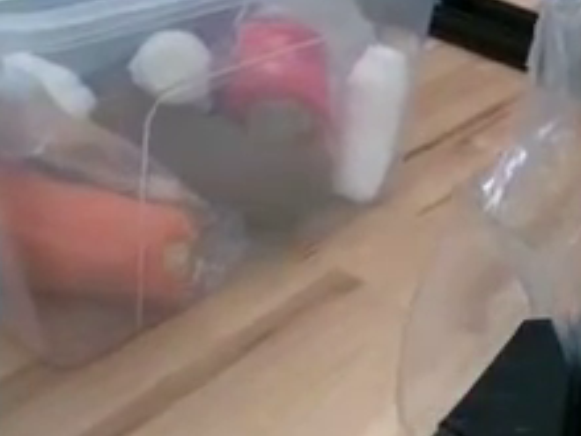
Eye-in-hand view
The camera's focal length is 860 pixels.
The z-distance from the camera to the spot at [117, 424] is 34.3 cm.
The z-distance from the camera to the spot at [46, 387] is 35.8 cm.
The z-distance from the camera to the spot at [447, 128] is 53.7 cm.
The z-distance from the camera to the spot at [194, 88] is 33.2 cm.
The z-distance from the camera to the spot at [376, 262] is 41.8 cm.
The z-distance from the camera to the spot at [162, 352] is 37.5 cm.
